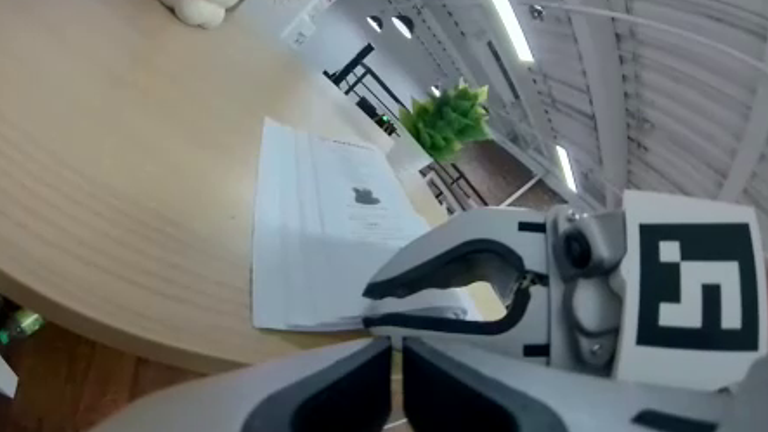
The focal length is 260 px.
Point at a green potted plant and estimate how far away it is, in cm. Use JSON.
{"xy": [449, 118], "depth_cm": 59.5}
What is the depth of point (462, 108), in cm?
57.4
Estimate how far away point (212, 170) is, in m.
0.163
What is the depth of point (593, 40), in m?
1.821
